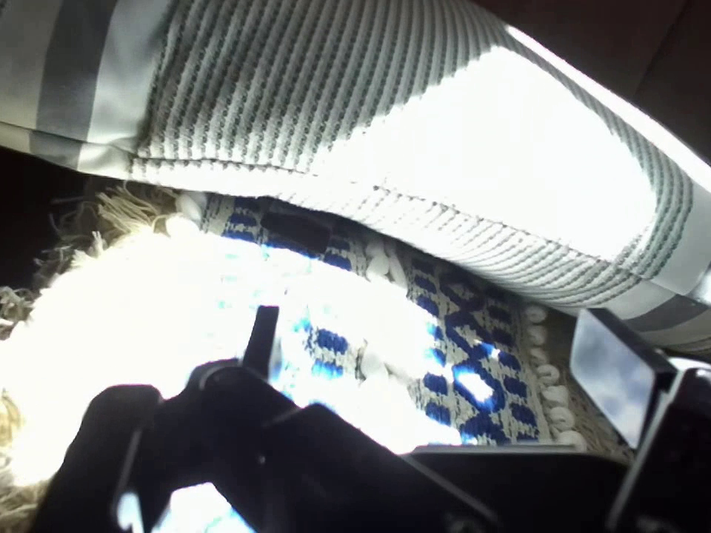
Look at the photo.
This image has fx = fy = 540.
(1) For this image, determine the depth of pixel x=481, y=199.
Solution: 29.9 centimetres from the camera.
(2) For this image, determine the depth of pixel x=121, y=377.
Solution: 26.8 centimetres from the camera.
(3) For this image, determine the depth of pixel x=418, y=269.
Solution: 40.6 centimetres from the camera.
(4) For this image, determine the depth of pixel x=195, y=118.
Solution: 26.3 centimetres from the camera.
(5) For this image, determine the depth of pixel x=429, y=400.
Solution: 32.6 centimetres from the camera.
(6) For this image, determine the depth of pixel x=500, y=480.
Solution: 9.0 centimetres from the camera.
